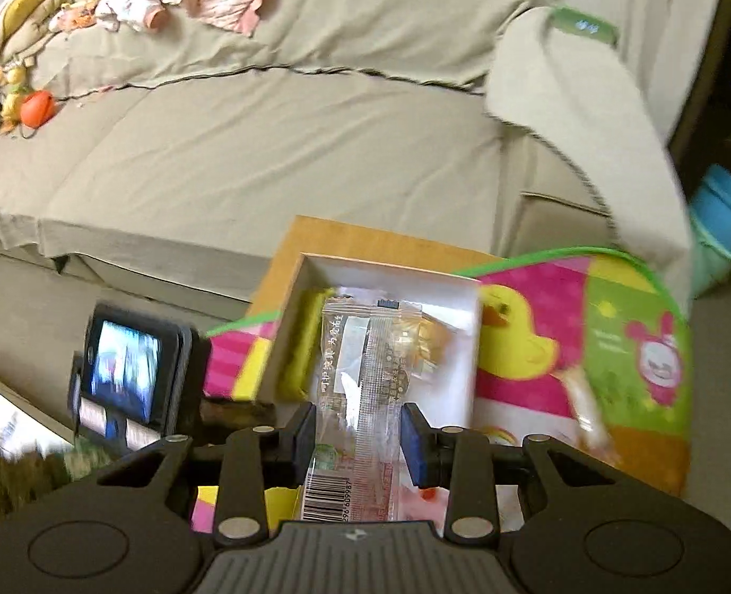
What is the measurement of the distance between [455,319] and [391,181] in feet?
1.022

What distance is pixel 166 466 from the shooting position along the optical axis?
70mm

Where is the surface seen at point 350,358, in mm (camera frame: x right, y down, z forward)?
(-5, 23, 143)

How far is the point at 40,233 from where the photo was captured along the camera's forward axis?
0.725 m

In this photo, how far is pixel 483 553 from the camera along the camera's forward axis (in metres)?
0.048

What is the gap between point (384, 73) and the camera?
870 millimetres

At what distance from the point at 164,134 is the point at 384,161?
21.26 inches

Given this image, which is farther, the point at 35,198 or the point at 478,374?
the point at 35,198

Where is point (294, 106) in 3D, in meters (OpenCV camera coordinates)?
(-0.155, -0.427, 0.799)

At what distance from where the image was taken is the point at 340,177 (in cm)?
66.9

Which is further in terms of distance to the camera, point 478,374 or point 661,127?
point 661,127

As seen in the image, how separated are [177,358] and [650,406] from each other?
0.504m

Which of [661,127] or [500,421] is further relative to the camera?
[661,127]

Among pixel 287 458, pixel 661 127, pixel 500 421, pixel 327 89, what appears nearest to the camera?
pixel 287 458

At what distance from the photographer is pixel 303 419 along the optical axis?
0.112 metres

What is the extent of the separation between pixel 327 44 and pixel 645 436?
39.10 inches

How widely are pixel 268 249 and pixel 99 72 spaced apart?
2.608ft

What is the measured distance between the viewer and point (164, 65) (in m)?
0.802

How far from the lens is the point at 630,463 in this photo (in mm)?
346

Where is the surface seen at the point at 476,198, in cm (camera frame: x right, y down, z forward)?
(18.6, -16.7, 63.3)

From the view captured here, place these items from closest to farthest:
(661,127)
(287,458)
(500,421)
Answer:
(287,458), (500,421), (661,127)

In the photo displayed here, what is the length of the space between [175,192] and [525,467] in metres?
0.768

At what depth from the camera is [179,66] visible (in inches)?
32.05
